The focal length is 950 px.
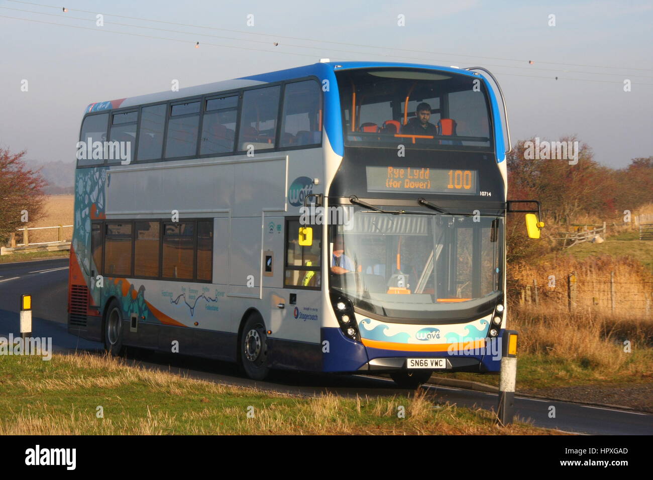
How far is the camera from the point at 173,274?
57.8 feet

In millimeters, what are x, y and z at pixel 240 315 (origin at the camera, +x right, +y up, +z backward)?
(-1410, -1237, -15711)

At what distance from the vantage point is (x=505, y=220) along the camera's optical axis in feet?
47.7

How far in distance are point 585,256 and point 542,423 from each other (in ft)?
103

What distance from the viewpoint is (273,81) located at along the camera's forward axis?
50.1 ft

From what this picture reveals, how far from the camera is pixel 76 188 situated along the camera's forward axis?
2130cm

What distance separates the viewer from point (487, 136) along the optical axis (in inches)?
563

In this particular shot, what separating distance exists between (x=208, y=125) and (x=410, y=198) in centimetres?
463

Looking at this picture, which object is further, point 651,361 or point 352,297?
point 651,361

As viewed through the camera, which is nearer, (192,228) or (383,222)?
(383,222)

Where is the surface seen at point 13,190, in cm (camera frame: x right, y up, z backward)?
(-1824, 288, -5556)

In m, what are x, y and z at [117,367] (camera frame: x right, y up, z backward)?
(-3.40, -2.08, -15.51)

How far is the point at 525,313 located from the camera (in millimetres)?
22000

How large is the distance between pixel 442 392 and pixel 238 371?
3972 mm

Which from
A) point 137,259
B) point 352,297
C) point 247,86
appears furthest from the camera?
point 137,259

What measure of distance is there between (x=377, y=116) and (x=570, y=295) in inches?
443

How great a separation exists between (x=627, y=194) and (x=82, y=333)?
5325 centimetres

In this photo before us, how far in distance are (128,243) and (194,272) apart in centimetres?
261

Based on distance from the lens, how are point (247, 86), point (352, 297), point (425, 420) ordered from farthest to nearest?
point (247, 86)
point (352, 297)
point (425, 420)

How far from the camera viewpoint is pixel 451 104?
14.4m

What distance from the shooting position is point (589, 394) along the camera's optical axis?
555 inches

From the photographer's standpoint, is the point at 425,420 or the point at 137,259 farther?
the point at 137,259

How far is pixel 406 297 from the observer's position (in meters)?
13.6
